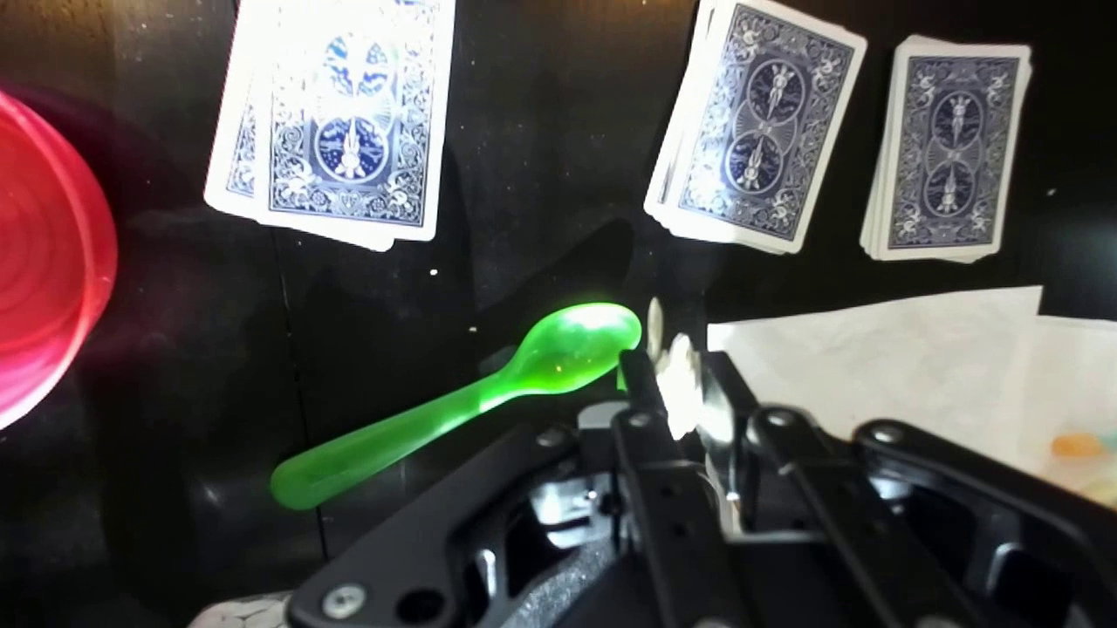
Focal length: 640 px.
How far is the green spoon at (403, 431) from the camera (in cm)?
25.3
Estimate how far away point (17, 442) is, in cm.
23.6
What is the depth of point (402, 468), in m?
0.27
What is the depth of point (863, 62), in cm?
25.8
